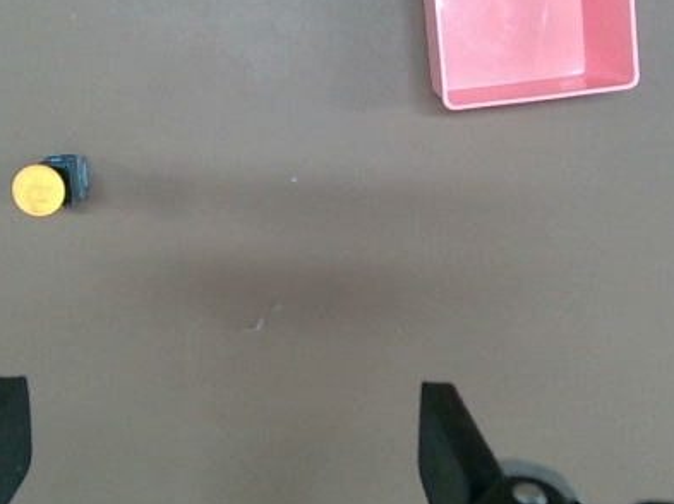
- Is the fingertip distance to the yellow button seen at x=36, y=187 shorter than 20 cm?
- no
